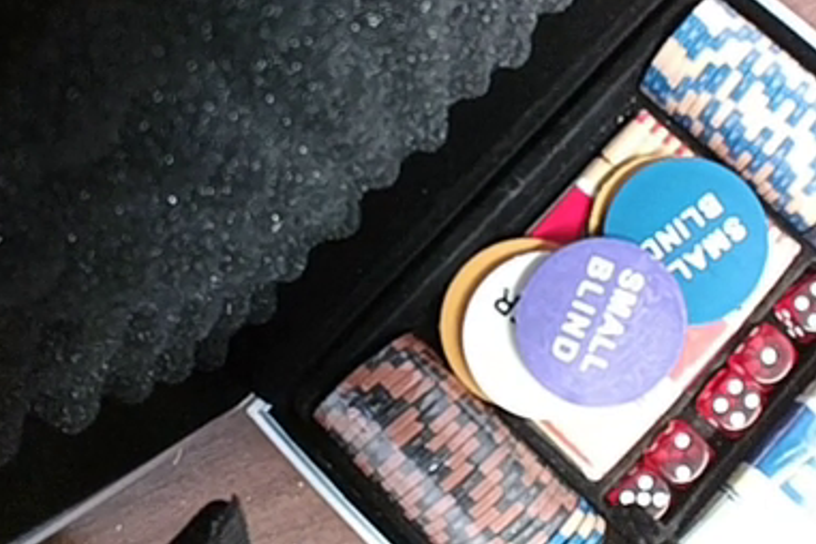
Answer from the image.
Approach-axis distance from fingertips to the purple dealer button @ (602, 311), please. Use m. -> 0.091 meters.
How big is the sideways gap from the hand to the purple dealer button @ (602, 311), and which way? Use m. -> Right by 0.048 meters.
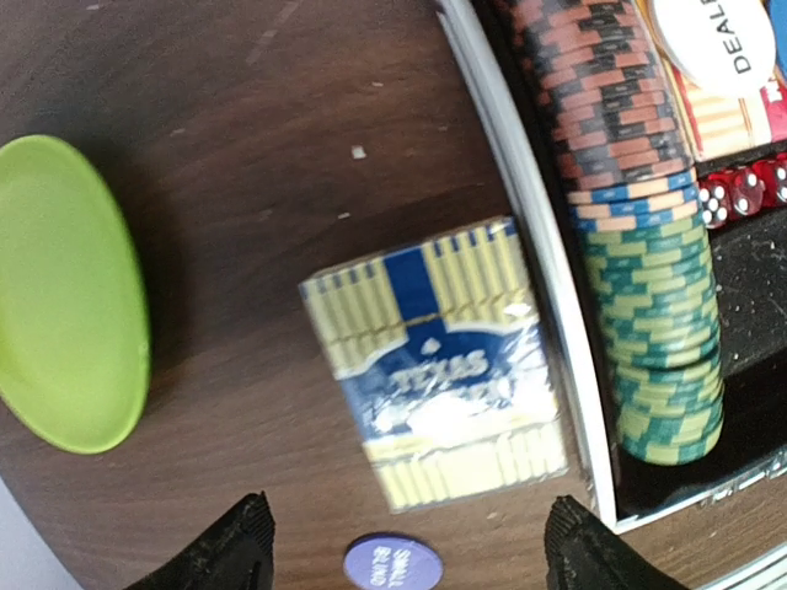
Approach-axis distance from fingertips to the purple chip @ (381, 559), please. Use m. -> 0.043 meters.
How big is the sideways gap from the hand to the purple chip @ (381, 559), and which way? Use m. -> Left by 0.012 meters.
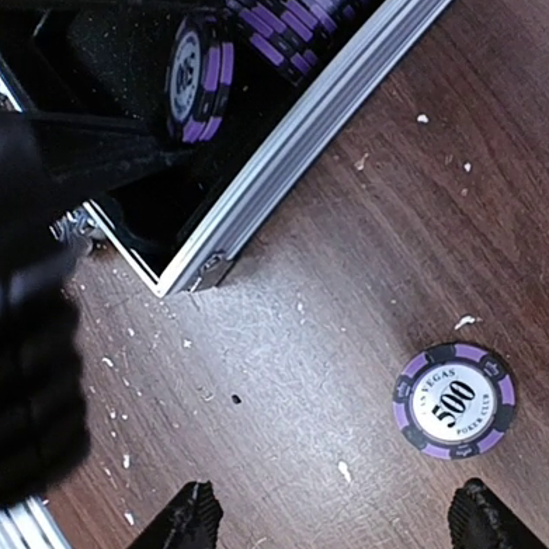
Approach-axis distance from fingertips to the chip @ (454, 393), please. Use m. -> 0.051 meters.
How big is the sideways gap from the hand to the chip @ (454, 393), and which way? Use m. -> Right by 0.039 meters.
